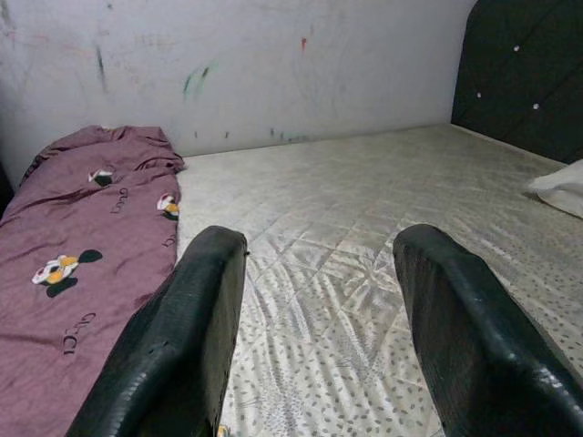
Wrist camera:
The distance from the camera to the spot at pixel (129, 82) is 128 centimetres.
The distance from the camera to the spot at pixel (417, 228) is 10 centimetres.
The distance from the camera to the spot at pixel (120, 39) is 122 centimetres.
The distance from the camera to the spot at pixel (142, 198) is 104 centimetres.
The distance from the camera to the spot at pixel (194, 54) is 130 centimetres.
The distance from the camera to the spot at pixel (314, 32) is 138 centimetres.
